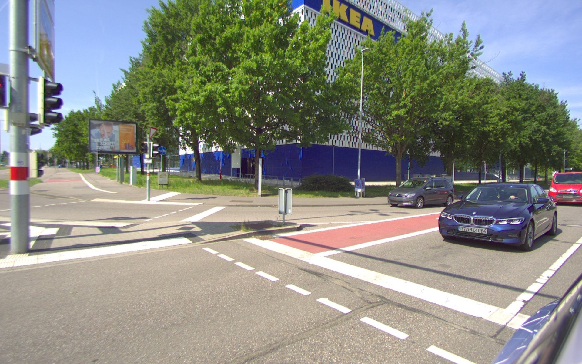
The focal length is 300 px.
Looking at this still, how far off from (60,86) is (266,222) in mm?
5789

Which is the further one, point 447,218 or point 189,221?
point 189,221

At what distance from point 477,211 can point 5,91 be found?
31.7 ft

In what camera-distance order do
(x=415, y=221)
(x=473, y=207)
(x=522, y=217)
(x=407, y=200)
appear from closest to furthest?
(x=522, y=217) → (x=473, y=207) → (x=415, y=221) → (x=407, y=200)

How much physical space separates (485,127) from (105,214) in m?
32.2

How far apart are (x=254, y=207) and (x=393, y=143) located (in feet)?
52.2

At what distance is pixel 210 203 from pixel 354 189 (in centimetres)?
1331

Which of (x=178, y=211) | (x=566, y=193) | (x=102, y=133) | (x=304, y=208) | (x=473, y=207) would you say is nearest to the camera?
(x=473, y=207)

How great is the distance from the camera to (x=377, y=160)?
157 feet

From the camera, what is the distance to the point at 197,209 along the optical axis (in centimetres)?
1344

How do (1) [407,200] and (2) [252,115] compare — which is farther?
(2) [252,115]

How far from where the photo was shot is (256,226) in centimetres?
837

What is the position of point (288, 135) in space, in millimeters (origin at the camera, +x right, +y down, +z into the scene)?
(98, -3123, 22686)

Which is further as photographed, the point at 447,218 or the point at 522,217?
the point at 447,218

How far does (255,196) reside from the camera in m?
19.4

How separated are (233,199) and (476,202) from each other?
12826 millimetres

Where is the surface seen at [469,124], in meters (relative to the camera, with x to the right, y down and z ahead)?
(16.54, -4.71, 27.23)

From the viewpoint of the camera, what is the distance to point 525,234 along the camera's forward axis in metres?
6.31

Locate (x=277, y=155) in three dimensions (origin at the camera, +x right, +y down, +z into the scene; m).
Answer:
(-1.30, -3.03, 41.16)

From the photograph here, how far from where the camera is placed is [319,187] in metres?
25.0

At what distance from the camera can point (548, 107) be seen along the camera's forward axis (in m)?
41.7

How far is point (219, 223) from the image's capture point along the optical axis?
8.78 metres

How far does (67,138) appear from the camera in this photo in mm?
69529
